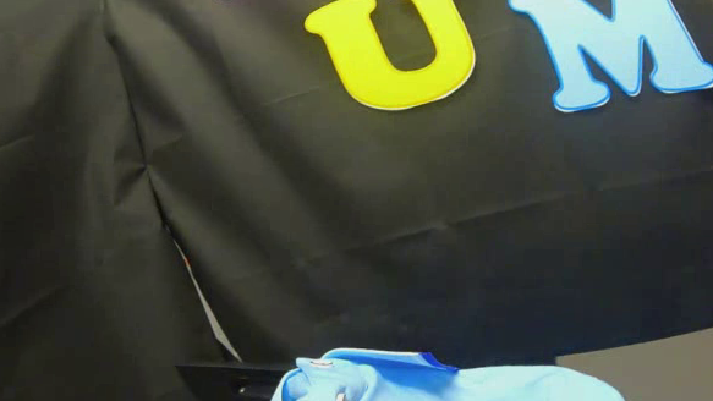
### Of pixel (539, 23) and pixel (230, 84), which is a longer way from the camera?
pixel (230, 84)

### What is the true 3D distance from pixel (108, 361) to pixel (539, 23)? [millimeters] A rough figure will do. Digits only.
1178

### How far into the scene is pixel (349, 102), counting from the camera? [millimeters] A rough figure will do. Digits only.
823

